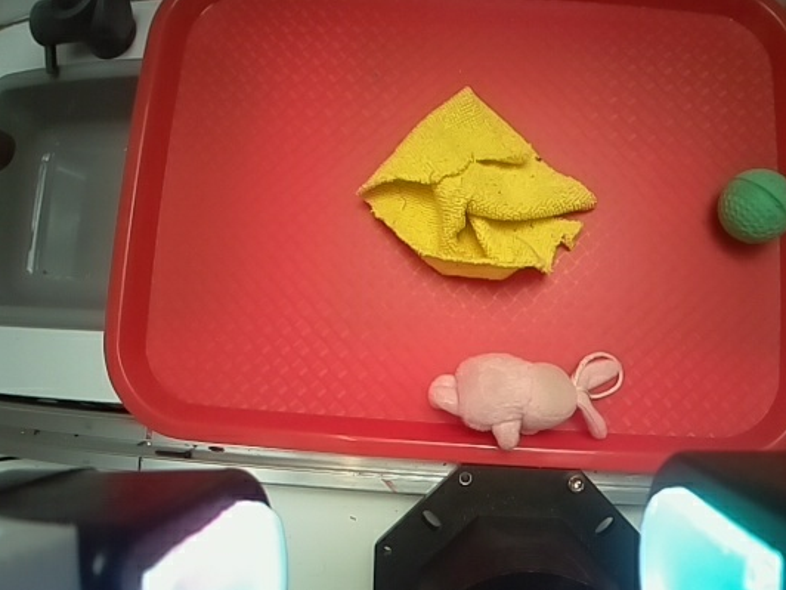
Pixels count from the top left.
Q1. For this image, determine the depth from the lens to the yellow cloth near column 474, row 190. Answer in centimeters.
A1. 28 centimeters

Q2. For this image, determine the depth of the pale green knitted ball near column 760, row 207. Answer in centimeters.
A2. 26 centimeters

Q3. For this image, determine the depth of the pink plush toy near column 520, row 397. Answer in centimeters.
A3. 25 centimeters

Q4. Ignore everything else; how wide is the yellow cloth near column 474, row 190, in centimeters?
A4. 12 centimeters

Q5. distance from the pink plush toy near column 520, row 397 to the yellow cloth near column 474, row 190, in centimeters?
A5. 12 centimeters

